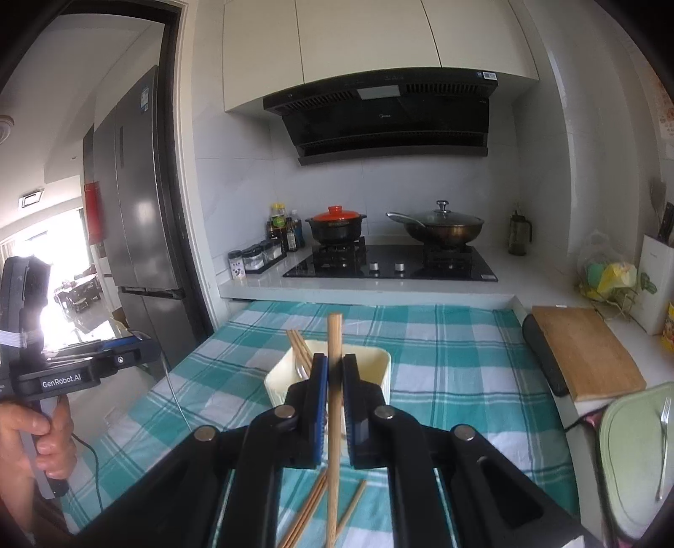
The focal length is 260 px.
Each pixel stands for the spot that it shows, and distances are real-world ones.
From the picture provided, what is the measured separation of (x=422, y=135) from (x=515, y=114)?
1.657 ft

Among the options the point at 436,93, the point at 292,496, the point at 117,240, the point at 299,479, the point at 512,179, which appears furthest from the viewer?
the point at 117,240

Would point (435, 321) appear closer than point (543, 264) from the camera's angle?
Yes

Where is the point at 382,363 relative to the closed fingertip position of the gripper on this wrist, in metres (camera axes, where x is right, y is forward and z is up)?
(0.073, 0.245, -0.071)

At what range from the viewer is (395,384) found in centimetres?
46.5

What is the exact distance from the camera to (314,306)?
802mm

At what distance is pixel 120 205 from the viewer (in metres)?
0.93

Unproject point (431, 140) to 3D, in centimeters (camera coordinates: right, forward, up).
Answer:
(42.1, 91.1, 64.7)

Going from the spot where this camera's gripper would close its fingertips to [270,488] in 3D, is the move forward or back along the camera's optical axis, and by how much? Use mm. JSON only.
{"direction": "back", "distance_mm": 84}

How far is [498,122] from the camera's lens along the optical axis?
0.82 m

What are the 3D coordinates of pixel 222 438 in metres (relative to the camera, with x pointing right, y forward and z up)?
(-0.033, 0.064, -0.044)

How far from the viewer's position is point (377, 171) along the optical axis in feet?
3.69

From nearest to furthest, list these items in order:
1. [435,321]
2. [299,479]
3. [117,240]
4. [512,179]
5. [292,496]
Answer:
1. [292,496]
2. [299,479]
3. [435,321]
4. [512,179]
5. [117,240]

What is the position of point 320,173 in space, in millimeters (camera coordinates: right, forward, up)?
(-61, 1207, 596)

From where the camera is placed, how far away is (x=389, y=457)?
6.1 cm

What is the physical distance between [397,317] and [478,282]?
0.955 ft

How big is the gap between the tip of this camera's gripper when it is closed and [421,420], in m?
0.33

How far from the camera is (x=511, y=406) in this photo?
345 millimetres

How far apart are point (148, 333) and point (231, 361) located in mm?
1078

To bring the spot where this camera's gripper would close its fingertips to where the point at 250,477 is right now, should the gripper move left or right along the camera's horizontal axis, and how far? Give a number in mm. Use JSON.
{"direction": "left", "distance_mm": 20}

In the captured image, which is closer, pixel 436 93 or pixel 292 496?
pixel 292 496

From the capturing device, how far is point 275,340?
2.153 feet

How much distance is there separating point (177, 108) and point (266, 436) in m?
1.02

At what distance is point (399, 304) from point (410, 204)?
628 mm

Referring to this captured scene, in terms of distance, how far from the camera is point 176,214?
780 mm

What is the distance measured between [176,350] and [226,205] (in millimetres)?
795

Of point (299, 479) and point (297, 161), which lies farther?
point (297, 161)
